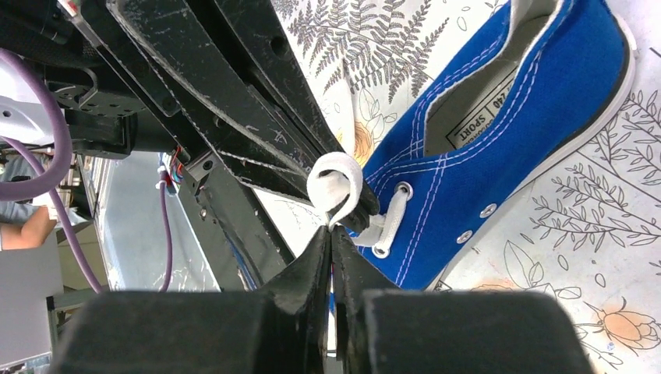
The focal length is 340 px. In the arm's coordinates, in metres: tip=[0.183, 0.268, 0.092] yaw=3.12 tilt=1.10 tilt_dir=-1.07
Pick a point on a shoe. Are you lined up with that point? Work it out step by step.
Shoe: at (528, 91)
Where the gripper would land if lowered vertically: (430, 219)
Gap right in the picture: about 0.073 m
Gap up in the picture: about 0.052 m
Picture right, in the arm's axes = (cos(yaw), sin(yaw)) = (cos(3.12), sin(3.12)) = (-1.000, 0.022)
Picture up, in the arm's axes = (-sin(yaw), cos(yaw)) = (-0.022, -1.000)
Move = gap right * picture right + gap up * picture up = 0.073 * (-1.000, 0.022) + 0.052 * (-0.022, -1.000) = (-0.074, -0.050) m
Goal = tip + move = (0.183, 0.268) + (-0.074, -0.050) = (0.109, 0.218) m
Distance to move = sqrt((-0.074)^2 + (-0.050)^2) = 0.089 m
Lined up (within 0.02 m)? 0.089 >= 0.02, so no
